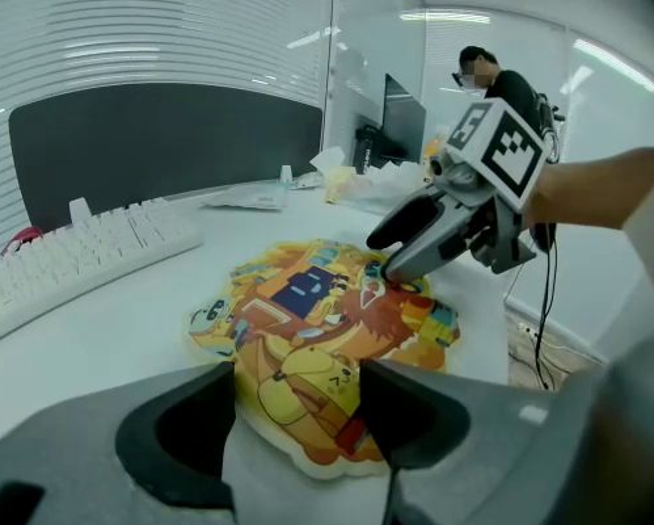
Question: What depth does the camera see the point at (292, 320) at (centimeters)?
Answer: Roughly 14.1 centimeters.

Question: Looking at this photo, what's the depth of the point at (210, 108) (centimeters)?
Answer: Roughly 32.9 centimeters.

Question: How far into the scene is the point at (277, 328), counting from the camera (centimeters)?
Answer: Roughly 13.2 centimeters.

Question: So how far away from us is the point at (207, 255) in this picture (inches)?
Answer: Roughly 7.9 inches.

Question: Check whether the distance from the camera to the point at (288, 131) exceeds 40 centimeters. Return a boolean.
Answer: True

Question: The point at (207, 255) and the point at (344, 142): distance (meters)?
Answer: Roughly 0.838 meters.

